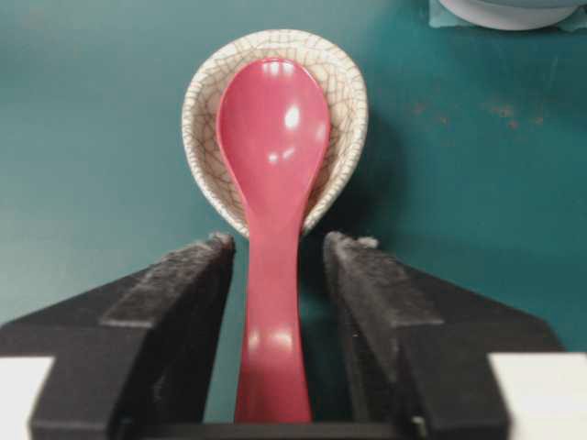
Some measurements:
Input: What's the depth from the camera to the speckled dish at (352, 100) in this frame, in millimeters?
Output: 193 millimeters
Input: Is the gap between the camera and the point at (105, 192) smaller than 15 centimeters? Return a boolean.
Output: False
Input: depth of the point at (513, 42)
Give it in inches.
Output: 9.6 inches
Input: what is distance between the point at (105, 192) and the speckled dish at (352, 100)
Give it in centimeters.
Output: 9.7 centimeters
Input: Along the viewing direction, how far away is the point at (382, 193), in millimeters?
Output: 209 millimeters
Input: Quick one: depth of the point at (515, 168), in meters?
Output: 0.210 meters
